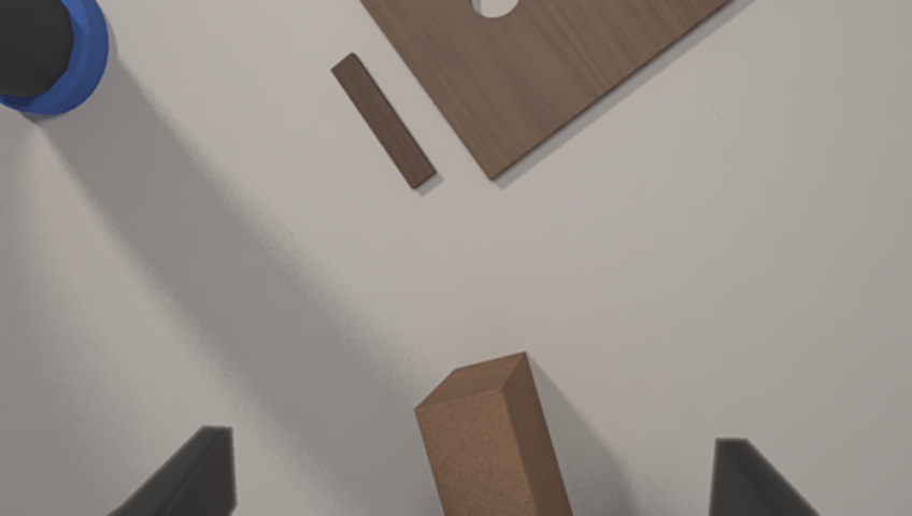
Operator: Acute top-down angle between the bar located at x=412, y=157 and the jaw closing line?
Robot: About 54 deg.
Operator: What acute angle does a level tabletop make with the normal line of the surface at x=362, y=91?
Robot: About 90 deg.
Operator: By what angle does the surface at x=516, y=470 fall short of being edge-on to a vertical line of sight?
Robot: About 89 deg.
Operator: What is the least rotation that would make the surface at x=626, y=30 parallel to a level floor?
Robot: About 0 deg.
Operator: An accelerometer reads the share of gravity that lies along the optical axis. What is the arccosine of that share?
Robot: About 13 deg.
